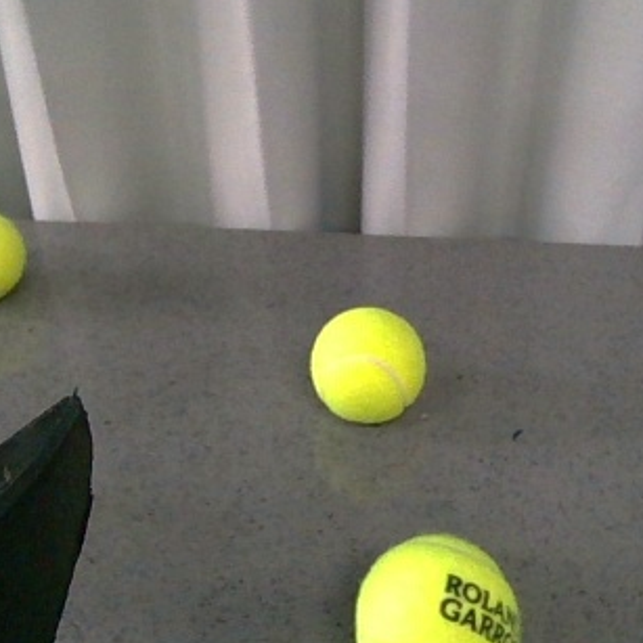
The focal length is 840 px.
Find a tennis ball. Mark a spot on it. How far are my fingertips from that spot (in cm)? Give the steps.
Where the fingertips would meet: pixel (422, 426), depth ≈ 10.0 cm
Tennis ball: pixel (436, 606), depth ≈ 32.3 cm
Ahead = object depth − fingertip depth = 32.3 − 10.0 = 22.3 cm
Right of the fingertips ≈ 2.3 cm
Down from the fingertips ≈ 12.0 cm
Straight-line distance = √(ahead² + right² + down²) = √(22.3² + 2.3² + 12.0²) = 25.4 cm
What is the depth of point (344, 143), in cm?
69.8
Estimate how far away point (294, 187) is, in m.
0.698
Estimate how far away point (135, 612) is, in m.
0.388
